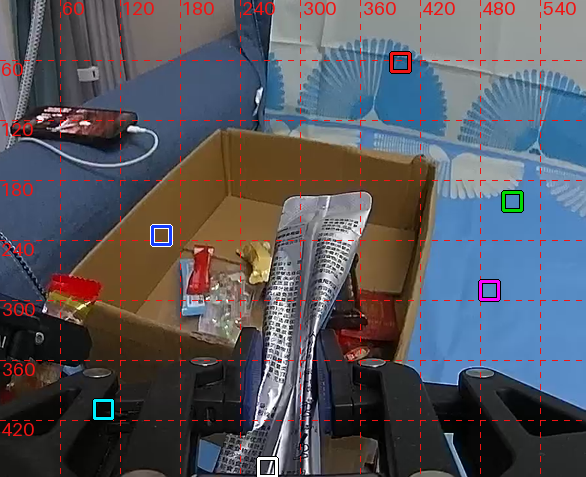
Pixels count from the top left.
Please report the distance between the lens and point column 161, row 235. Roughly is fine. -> About 53 centimeters.
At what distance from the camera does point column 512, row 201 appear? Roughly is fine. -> About 70 centimeters.
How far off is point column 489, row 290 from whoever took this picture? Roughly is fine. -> About 55 centimeters.
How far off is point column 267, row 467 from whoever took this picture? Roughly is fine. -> About 10 centimeters.
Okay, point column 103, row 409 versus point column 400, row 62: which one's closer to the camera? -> Point column 103, row 409.
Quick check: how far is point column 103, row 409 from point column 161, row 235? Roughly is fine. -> About 46 centimeters.
